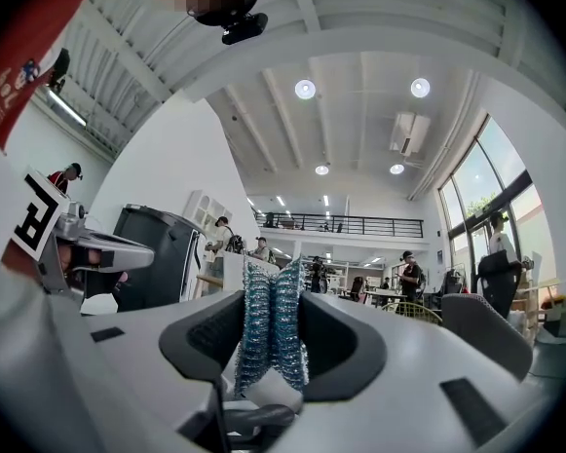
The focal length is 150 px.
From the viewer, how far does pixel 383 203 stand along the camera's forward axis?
17.954 feet

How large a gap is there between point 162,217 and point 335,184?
6.591m

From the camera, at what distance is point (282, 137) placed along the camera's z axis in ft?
18.657

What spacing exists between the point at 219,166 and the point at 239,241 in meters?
1.781

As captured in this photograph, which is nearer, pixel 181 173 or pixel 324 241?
pixel 181 173

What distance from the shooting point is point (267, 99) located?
4.220 m

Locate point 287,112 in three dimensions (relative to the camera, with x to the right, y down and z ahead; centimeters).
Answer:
(21.0, -419.7, 459.4)

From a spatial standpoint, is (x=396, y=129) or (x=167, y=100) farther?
(x=396, y=129)

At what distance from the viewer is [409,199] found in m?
5.070

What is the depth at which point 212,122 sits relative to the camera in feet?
8.282

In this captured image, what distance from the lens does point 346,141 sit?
194.79 inches

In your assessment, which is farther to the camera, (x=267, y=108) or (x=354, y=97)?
(x=267, y=108)

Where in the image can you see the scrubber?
(271, 324)

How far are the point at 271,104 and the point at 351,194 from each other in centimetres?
479.6

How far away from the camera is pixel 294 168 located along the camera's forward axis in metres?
7.158

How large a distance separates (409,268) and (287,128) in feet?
19.314

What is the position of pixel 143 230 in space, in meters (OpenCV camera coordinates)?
(-0.941, 0.034, 0.767)

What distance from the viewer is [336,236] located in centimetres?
563.0
